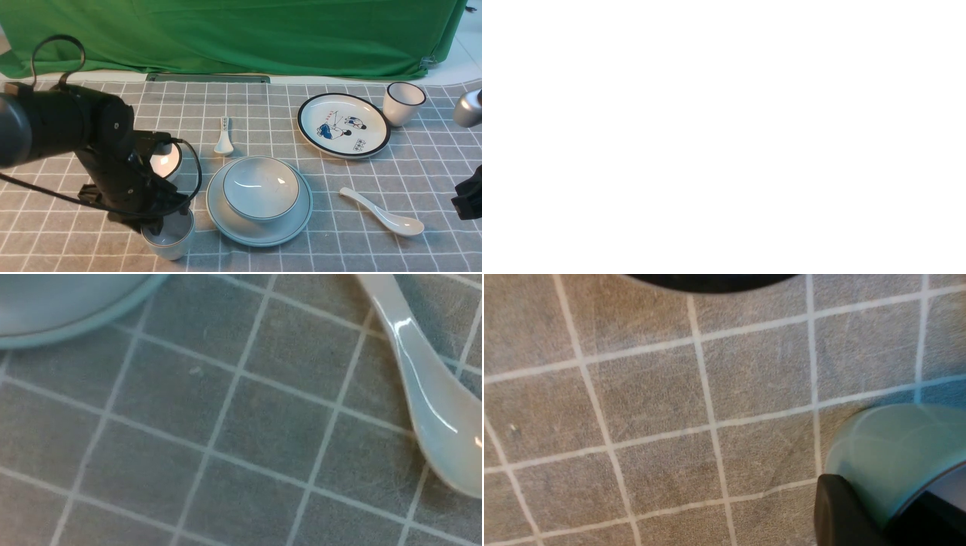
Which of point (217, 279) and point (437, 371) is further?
point (217, 279)

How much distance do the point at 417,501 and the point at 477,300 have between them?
0.101 meters

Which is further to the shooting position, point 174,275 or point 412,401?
point 174,275

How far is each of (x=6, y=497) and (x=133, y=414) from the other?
0.213 feet

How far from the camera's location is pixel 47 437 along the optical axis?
0.325 meters

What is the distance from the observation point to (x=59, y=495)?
0.321 m

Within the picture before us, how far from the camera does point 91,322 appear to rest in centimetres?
31.3

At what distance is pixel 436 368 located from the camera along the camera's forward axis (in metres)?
0.311

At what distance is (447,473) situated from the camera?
29.3cm

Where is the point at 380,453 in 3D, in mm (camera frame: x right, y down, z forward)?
(64, 20, 318)

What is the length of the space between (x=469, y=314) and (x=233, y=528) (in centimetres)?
15.0

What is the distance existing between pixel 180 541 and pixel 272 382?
8.3cm

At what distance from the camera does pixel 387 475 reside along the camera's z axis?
0.316 meters

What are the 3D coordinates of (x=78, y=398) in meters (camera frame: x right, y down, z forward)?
(-0.072, -0.005, 0.327)

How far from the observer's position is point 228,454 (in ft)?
1.052

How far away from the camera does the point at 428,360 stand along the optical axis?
0.311 m

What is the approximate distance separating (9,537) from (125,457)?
0.060 m

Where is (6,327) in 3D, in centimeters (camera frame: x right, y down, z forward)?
(-9.9, -3.5, 31.9)

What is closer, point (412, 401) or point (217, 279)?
point (412, 401)

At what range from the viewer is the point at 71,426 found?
32.6cm

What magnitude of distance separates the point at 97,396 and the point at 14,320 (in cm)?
4.6
